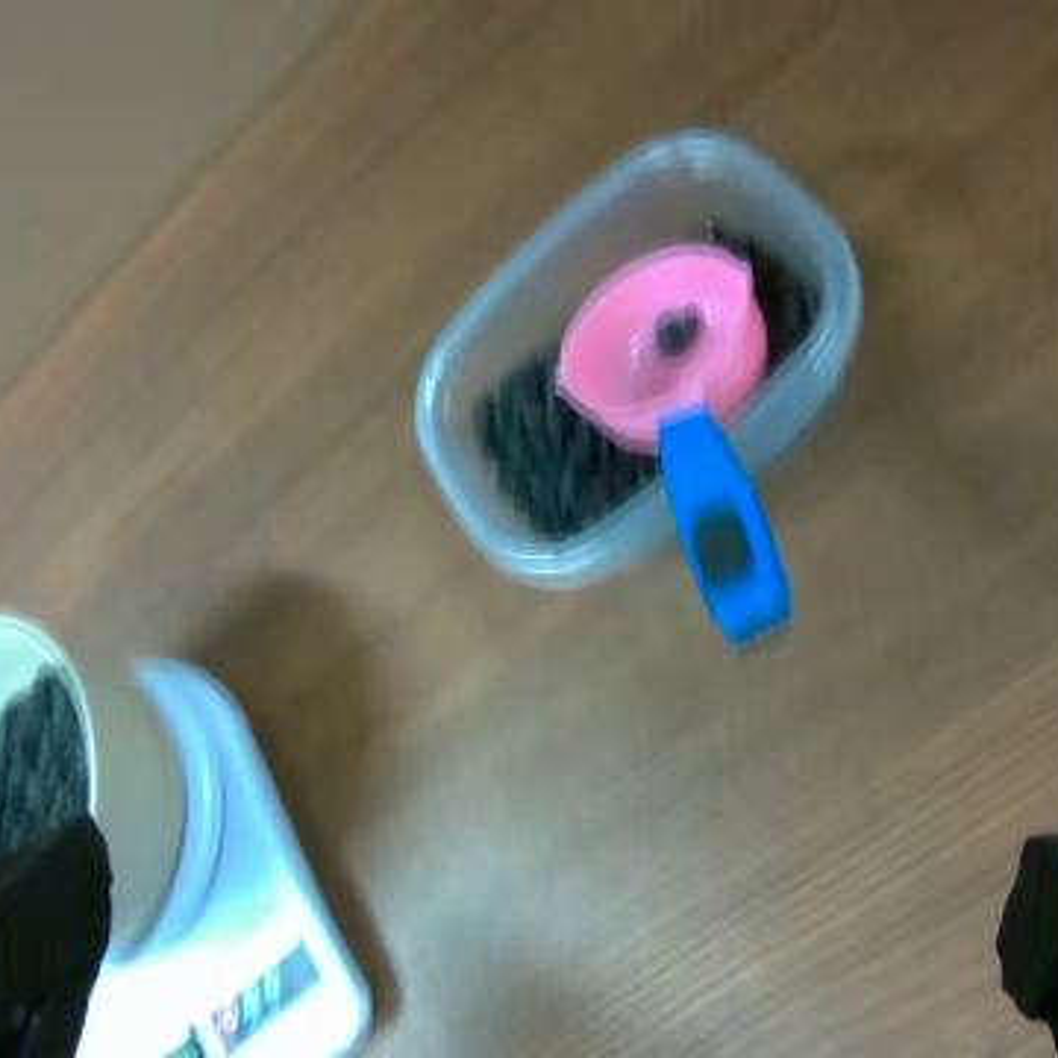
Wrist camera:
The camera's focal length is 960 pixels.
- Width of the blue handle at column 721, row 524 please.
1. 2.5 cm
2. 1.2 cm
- 1
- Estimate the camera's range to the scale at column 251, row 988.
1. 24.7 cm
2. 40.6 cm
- 2
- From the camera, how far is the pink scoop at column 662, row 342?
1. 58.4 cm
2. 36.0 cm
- 2
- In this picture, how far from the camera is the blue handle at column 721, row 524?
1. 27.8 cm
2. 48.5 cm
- 1
